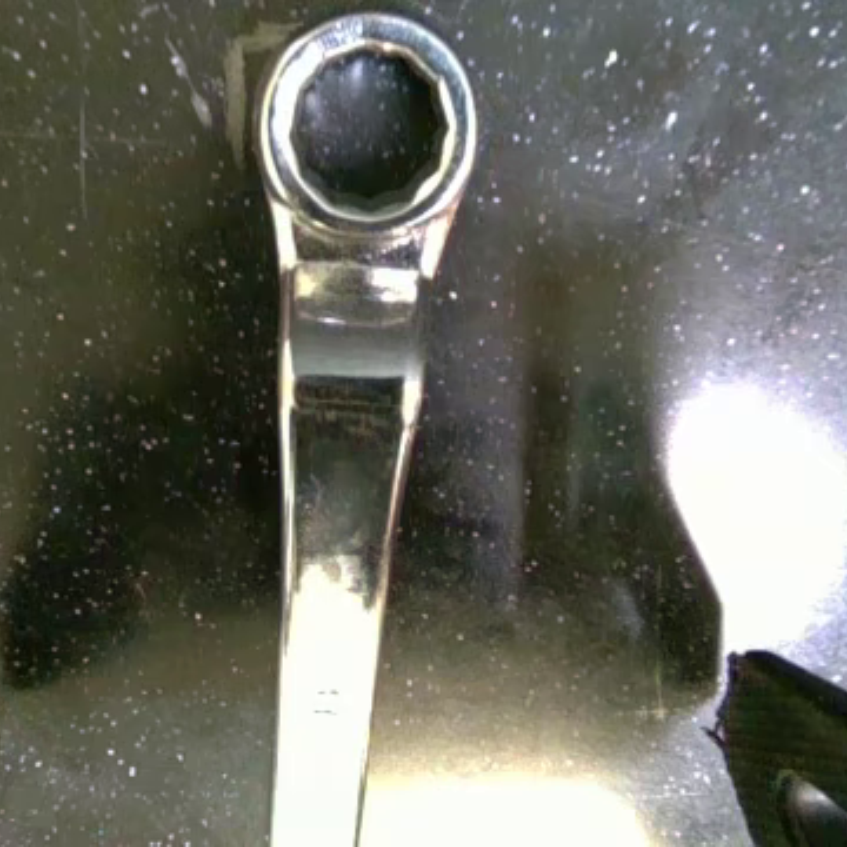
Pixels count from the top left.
Q: how far ahead of the gripper tips is the silver wrench along its axis
A: 15mm
Q: Move the end effector until it points at the silver wrench — how far in each direction, sideways and vertical?
(A) right: 1mm, up: 54mm (B) right: 1mm, down: 54mm
A: A
